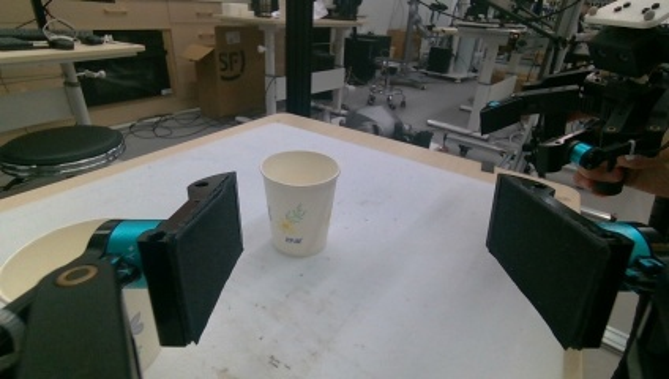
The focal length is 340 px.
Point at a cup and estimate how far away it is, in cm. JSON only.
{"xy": [300, 172], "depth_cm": 33.4}
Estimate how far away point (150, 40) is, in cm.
243.9
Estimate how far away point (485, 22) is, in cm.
139.9
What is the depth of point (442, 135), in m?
2.60
